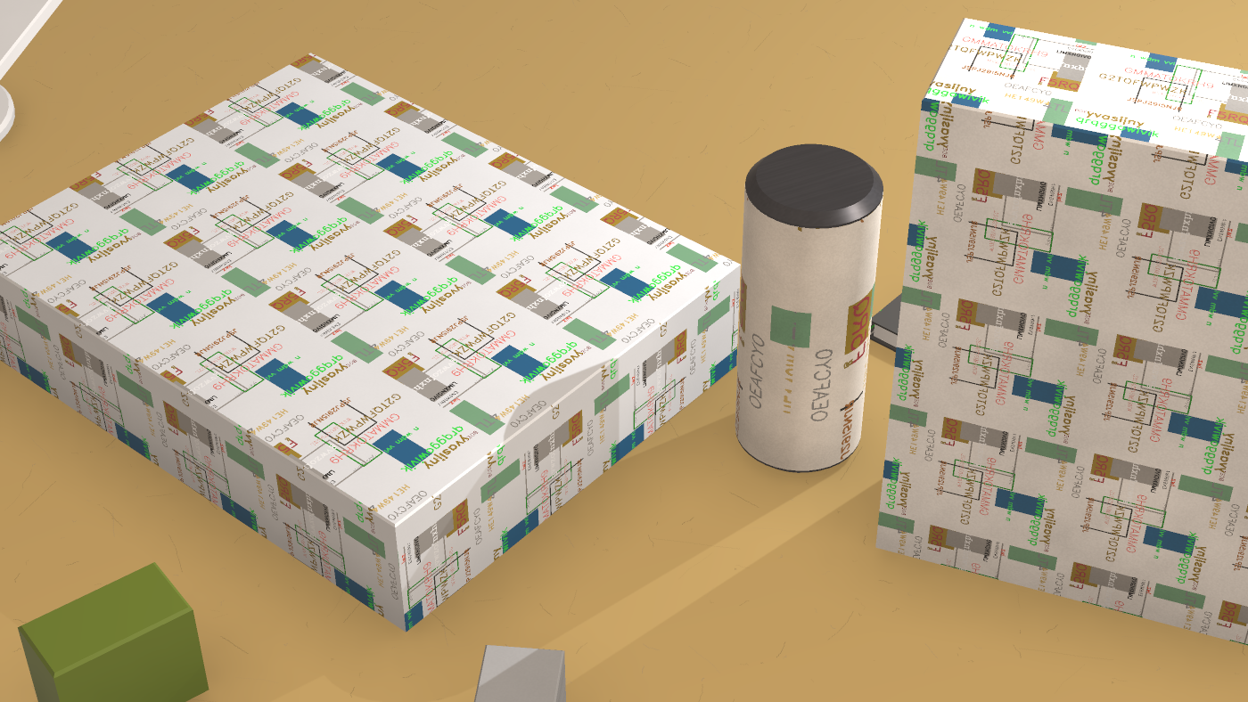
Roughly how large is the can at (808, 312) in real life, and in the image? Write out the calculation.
True span ~ 13.9 cm
Opposite edges: (802, 472), (815, 144)
Span in the image = sqrt((815 - 802)**2 + (472 - 144)**2) = 328 px
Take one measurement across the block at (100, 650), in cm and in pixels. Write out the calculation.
True span ~ 6.0 cm
Opposite edges: (29, 670), (195, 624)
Span in the image = sqrt((195 - 29)**2 + (670 - 624)**2) = 172 px
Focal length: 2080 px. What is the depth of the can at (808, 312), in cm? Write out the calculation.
Depth = focal length * true span / span in the image = 2080 * 13.9 / 328 = 88.1 cm
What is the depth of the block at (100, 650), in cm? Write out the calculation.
Depth = focal length * true span / span in the image = 2080 * 6.0 / 172 = 72.6 cm
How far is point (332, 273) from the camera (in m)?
0.877
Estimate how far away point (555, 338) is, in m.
0.844
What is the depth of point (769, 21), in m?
1.144
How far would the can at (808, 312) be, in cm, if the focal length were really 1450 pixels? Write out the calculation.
Depth = focal length * true span / span in the image = 1450 * 13.9 / 328 = 61.4 cm
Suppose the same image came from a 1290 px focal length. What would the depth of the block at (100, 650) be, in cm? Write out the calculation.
Depth = focal length * true span / span in the image = 1290 * 6.0 / 172 = 45.0 cm
